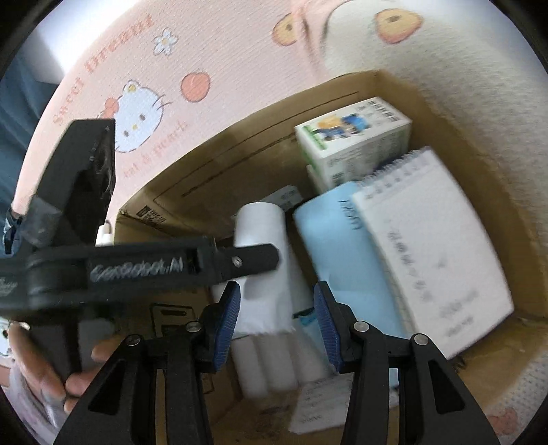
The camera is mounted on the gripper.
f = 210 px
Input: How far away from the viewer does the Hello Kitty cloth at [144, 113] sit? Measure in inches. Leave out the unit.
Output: 13.5
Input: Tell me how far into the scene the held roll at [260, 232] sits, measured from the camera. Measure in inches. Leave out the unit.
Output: 6.2
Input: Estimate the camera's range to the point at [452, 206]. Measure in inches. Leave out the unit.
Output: 4.0
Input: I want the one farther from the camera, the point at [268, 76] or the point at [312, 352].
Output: point at [268, 76]
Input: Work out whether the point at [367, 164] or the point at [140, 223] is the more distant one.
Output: point at [140, 223]
